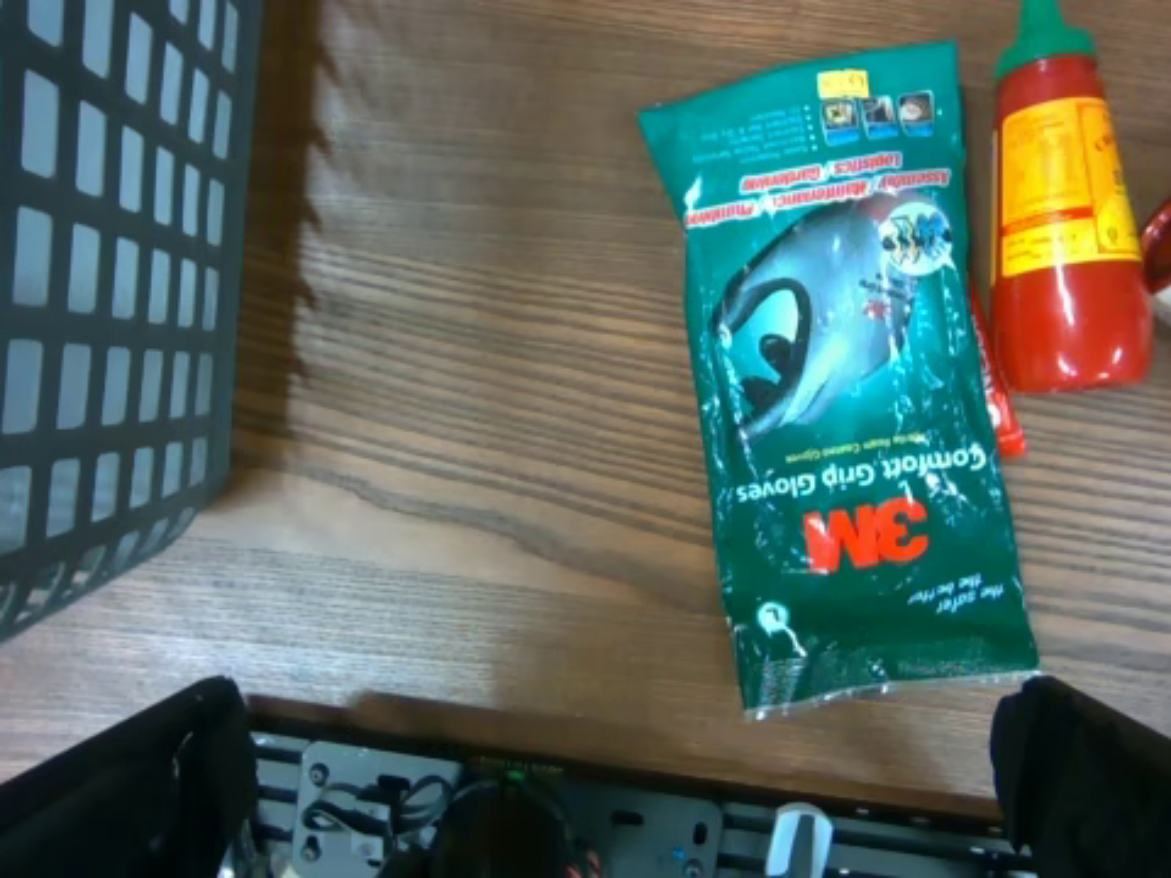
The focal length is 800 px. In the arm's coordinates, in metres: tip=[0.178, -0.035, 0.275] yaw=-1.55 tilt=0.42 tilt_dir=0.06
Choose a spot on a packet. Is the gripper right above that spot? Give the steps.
Packet: at (811, 157)
Where the gripper would land: (646, 486)
Gap right in the picture ≈ 0.070 m
Gap up in the picture ≈ 0.147 m
Picture right, in the arm's axes = (cos(yaw), sin(yaw)) = (cos(-1.55), sin(-1.55)) = (0.021, -1.000)
Picture up, in the arm's axes = (-sin(yaw), cos(yaw)) = (1.000, 0.021)
Move = gap right · picture right + gap up · picture up = 0.070 · (0.021, -1.000) + 0.147 · (1.000, 0.021) = (0.148, -0.067) m
Target = tip + move = (0.178, -0.035) + (0.148, -0.067) = (0.326, -0.102) m
Length of the move = √(0.148² + (-0.067)²) = 0.162 m
Lined up (within 0.02 m)? 0.162 ≥ 0.02, so no
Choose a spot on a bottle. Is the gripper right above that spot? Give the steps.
Bottle: at (1069, 303)
Where the gripper would land: (646, 486)
Gap right in the picture ≈ 0.174 m
Gap up in the picture ≈ 0.082 m
Picture right, in the arm's axes = (cos(yaw), sin(yaw)) = (cos(-1.55), sin(-1.55)) = (0.021, -1.000)
Picture up, in the arm's axes = (-sin(yaw), cos(yaw)) = (1.000, 0.021)
Move = gap right · picture right + gap up · picture up = 0.174 · (0.021, -1.000) + 0.082 · (1.000, 0.021) = (0.086, -0.172) m
Target = tip + move = (0.178, -0.035) + (0.086, -0.172) = (0.264, -0.207) m
Length of the move = √(0.086² + (-0.172)²) = 0.192 m
Lined up (within 0.02 m)? 0.192 ≥ 0.02, so no
